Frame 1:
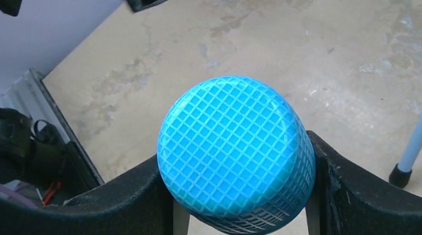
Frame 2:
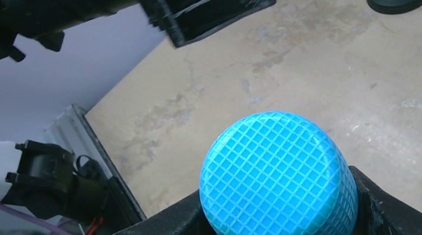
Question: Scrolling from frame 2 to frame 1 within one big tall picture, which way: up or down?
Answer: down

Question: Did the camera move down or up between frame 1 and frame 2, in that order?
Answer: up

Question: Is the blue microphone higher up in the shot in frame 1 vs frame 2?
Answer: yes

